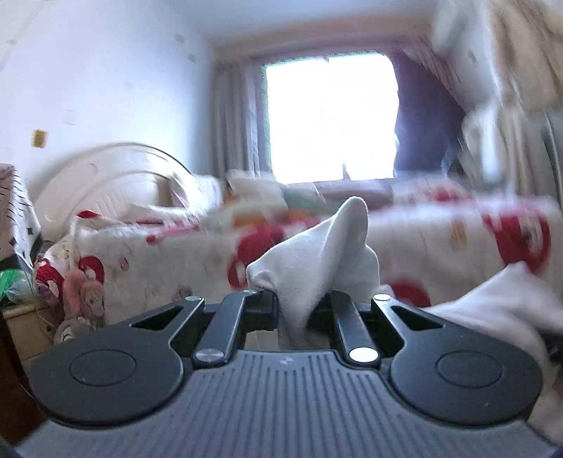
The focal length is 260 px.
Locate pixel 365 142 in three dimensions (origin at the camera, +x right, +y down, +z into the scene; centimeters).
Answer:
(72.3, -70.7, 222.6)

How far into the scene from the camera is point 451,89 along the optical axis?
6.452 ft

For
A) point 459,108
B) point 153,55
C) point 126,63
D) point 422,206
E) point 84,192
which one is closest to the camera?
point 422,206

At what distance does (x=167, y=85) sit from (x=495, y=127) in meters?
2.161

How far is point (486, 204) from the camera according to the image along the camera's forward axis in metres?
0.582

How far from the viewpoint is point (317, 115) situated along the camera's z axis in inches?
91.73

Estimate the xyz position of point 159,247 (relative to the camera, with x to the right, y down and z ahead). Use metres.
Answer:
(-0.360, 0.074, 0.697)

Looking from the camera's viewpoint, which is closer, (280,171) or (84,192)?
(84,192)

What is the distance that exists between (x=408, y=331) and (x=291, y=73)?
9.055 ft

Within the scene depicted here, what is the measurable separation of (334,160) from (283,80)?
3.232 ft

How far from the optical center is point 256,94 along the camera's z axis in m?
2.405

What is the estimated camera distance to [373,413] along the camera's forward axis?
0.134 feet

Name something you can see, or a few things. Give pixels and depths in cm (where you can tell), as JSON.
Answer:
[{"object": "bright window", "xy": [330, 116]}, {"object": "pink plush toy", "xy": [82, 292], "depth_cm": 64.6}, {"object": "white garment", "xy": [318, 257]}, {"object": "patterned box", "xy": [15, 215]}]

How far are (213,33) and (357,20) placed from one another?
1470mm

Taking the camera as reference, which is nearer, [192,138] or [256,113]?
[192,138]

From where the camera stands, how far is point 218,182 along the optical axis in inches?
89.42

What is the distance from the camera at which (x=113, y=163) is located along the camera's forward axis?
1.186 m

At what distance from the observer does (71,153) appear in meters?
0.930
